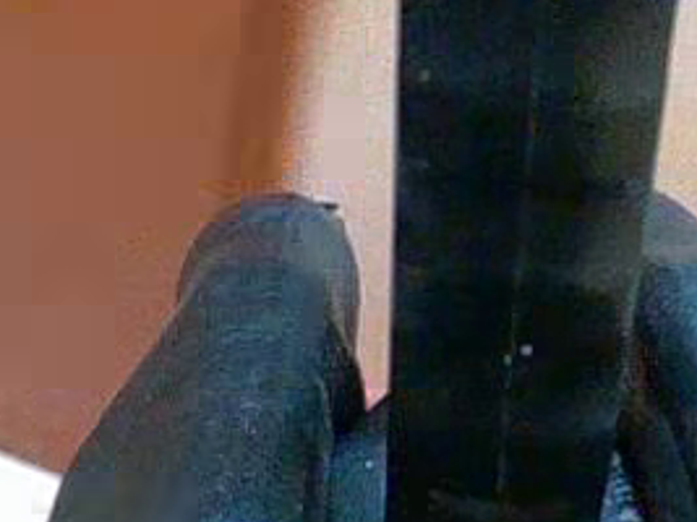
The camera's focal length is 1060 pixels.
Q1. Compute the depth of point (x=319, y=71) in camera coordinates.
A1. 26.4 inches

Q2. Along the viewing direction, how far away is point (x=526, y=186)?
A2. 2.3 inches

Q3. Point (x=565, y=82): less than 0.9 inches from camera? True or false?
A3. false

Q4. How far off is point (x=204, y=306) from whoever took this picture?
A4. 2.9 inches

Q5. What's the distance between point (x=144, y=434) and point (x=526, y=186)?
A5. 1.1 inches

